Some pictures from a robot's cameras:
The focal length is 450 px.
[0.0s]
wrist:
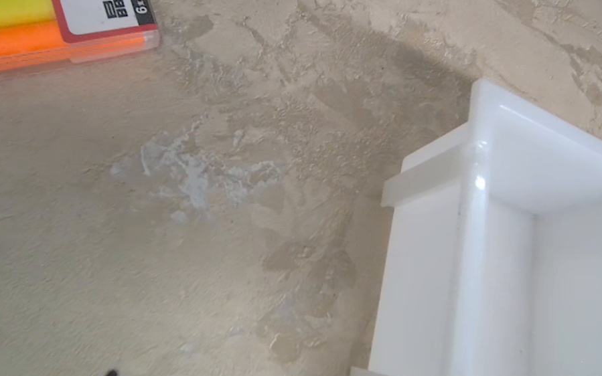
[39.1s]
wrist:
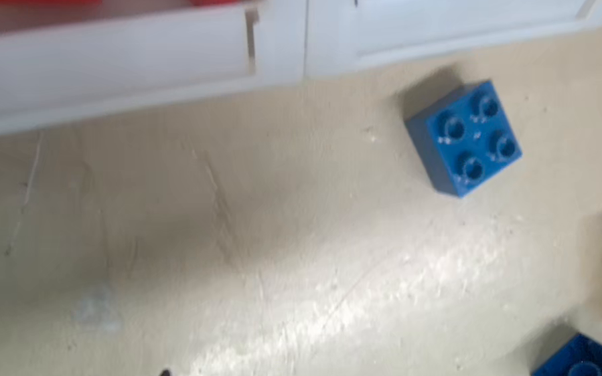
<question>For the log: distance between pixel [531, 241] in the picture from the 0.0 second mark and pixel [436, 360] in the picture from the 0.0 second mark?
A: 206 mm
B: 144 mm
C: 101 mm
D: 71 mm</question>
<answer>B</answer>
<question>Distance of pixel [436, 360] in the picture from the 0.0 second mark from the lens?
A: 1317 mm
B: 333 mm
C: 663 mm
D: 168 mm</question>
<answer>D</answer>
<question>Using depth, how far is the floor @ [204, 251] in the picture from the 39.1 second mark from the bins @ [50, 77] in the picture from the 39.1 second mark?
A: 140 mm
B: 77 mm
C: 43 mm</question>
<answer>B</answer>
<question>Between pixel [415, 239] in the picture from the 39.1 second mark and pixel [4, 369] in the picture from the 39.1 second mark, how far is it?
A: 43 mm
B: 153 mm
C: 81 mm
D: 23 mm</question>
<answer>B</answer>
